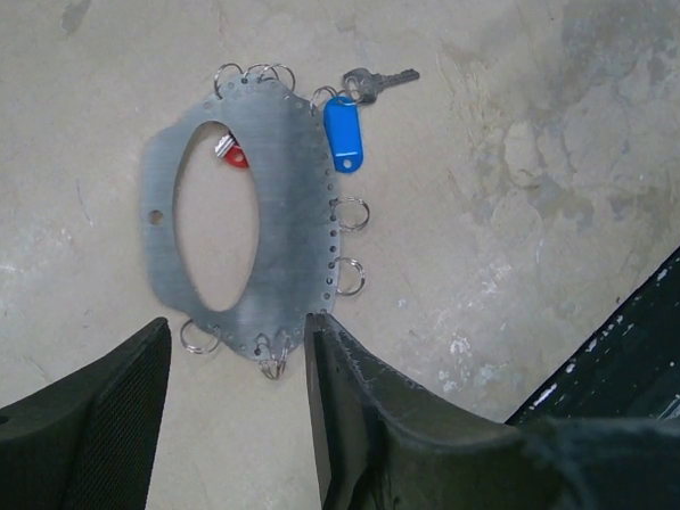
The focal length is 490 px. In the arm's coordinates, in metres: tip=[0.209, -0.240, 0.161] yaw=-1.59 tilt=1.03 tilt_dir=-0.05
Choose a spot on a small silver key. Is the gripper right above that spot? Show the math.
Small silver key: pixel (361, 82)
Going straight down, the gripper lands at: (241, 327)
Offset right in the picture ≈ 0.075 m
Offset up in the picture ≈ 0.157 m
Picture right, in the arm's axes = (cos(yaw), sin(yaw)) = (cos(-1.59), sin(-1.59)) = (-0.019, -1.000)
Picture up, in the arm's axes = (-sin(yaw), cos(yaw)) = (1.000, -0.019)
Move = offset right × picture right + offset up × picture up = 0.075 × (-0.019, -1.000) + 0.157 × (1.000, -0.019) = (0.156, -0.078) m
Goal = tip + move = (0.209, -0.240) + (0.156, -0.078) = (0.365, -0.318) m
Distance to move = √(0.156² + (-0.078)²) = 0.174 m
Lined up (within 0.02 m)? 0.174 ≥ 0.02, so no
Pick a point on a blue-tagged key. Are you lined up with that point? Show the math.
Blue-tagged key: pixel (342, 122)
Going straight down, the gripper lands at: (241, 327)
Offset right in the picture ≈ 0.061 m
Offset up in the picture ≈ 0.127 m
Picture right, in the arm's axes = (cos(yaw), sin(yaw)) = (cos(-1.59), sin(-1.59)) = (-0.019, -1.000)
Picture up, in the arm's axes = (-sin(yaw), cos(yaw)) = (1.000, -0.019)
Move = offset right × picture right + offset up × picture up = 0.061 × (-0.019, -1.000) + 0.127 × (1.000, -0.019) = (0.126, -0.063) m
Goal = tip + move = (0.209, -0.240) + (0.126, -0.063) = (0.335, -0.303) m
Distance to move = √(0.126² + (-0.063)²) = 0.141 m
Lined up (within 0.02 m)? 0.141 ≥ 0.02, so no
